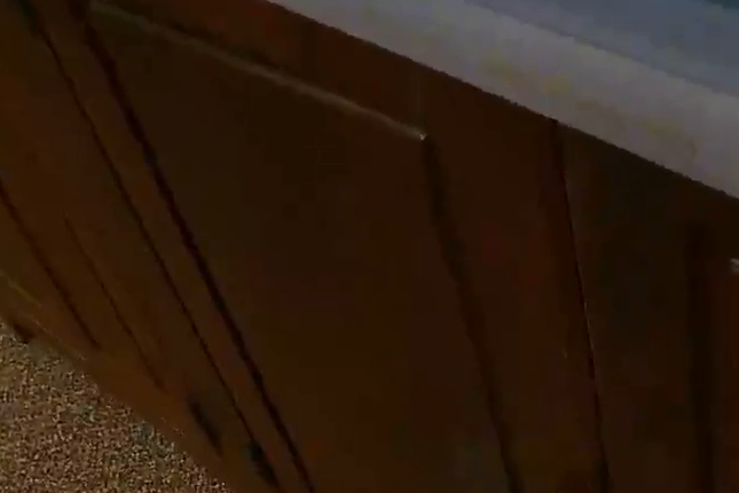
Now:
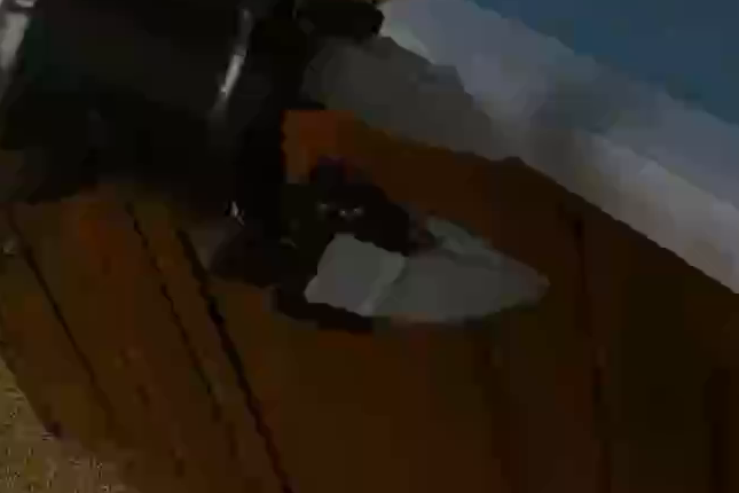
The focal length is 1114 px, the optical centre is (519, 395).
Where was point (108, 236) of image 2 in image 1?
[55, 126]
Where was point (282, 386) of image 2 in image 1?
[246, 276]
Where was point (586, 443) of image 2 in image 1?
[564, 319]
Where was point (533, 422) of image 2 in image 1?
[507, 299]
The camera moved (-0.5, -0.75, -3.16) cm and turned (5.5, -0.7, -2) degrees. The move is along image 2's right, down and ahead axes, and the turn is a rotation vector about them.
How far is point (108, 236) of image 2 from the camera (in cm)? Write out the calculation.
Match in image 1: (55, 126)
Lens distortion: too large to triangulate
Depth ≈ 81.8 cm
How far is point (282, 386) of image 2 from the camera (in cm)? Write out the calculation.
Match in image 1: (246, 276)
Lens distortion: small
With the camera's turn undone = (246, 276) rotated by (-5.5, 0.7, 2) degrees = (264, 374)
Parallax in x = 264 − 282 = -18 px
Pixels from centre = 264 − 519 = -255 px
Depth = (focal length × move right − pixels from centre × move ahead) ÷ parallax = (1114 × (-0.5) − (-255) × (-3.16)) ÷ (-18) = (-557 − 805.8) ÷ (-18) = -1362.8 ÷ (-18) = 75.7 cm
